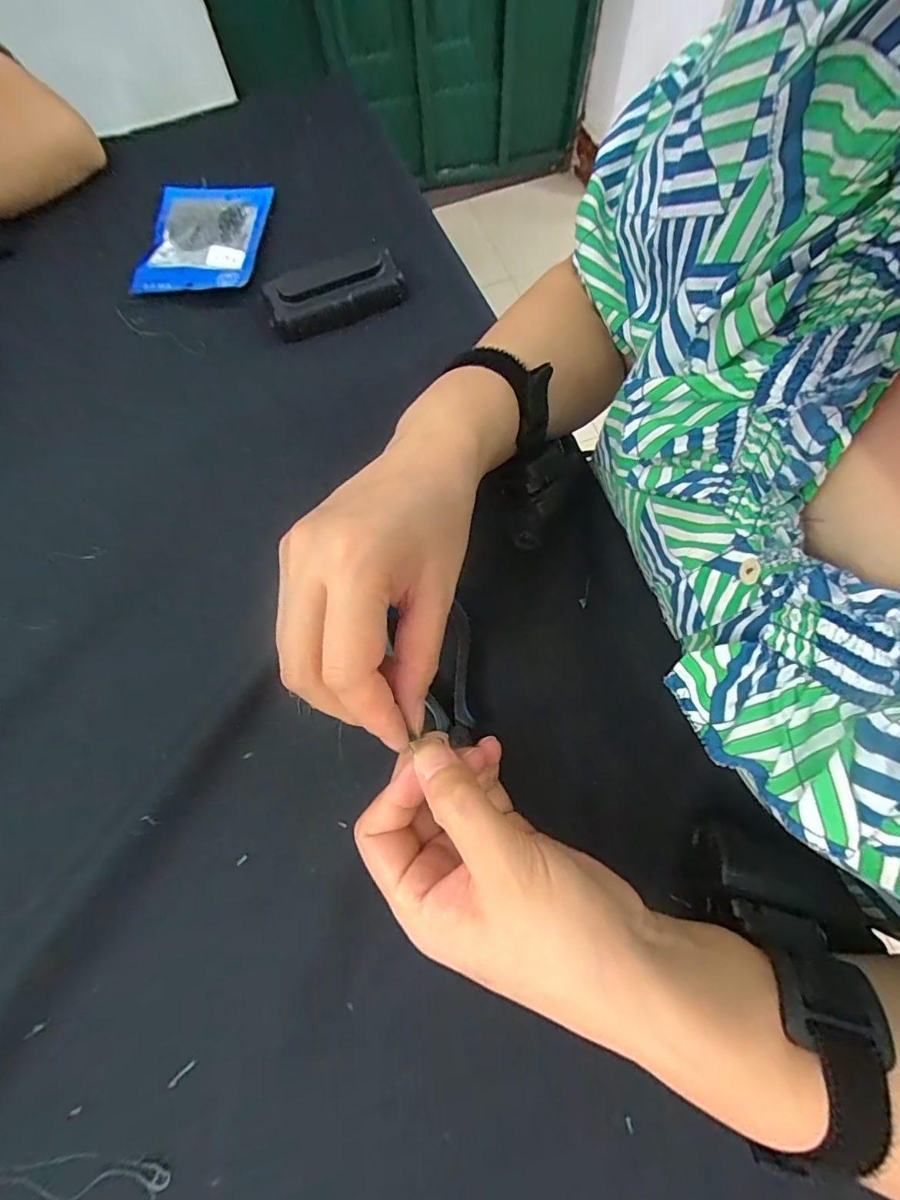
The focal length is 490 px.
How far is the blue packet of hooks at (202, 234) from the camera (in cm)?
42.9
